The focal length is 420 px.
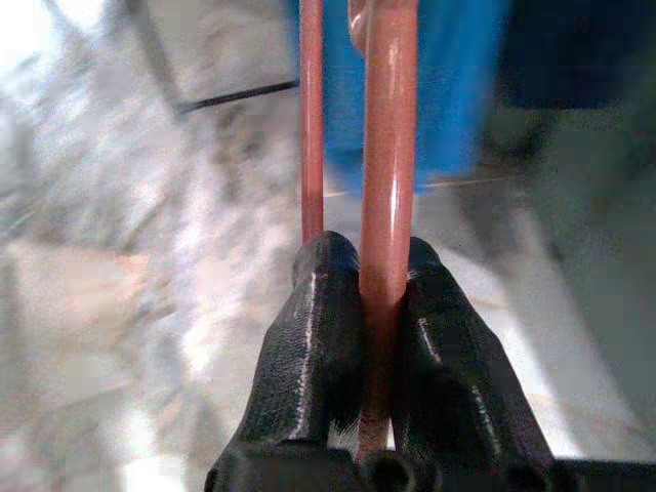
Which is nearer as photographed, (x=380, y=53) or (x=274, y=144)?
(x=380, y=53)

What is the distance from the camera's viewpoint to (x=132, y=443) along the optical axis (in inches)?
30.43

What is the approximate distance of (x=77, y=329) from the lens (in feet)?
2.79

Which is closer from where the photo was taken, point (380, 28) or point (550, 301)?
point (380, 28)

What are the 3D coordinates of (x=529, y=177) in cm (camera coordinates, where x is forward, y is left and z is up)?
(89.0, -43.0, 14.2)

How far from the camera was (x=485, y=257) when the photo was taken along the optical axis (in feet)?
2.92

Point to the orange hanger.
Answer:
(387, 154)

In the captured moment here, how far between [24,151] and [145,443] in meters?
0.79

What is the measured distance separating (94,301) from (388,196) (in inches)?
37.55

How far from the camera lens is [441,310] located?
6.5cm

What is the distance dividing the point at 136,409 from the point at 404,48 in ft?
2.91

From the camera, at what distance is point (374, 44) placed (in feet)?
0.22

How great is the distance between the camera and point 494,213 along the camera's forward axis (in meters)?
0.93

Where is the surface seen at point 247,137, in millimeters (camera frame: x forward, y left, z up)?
(1043, 200, 265)

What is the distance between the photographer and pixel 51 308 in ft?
2.86

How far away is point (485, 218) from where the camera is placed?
36.41 inches

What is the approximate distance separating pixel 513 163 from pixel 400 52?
0.99 metres
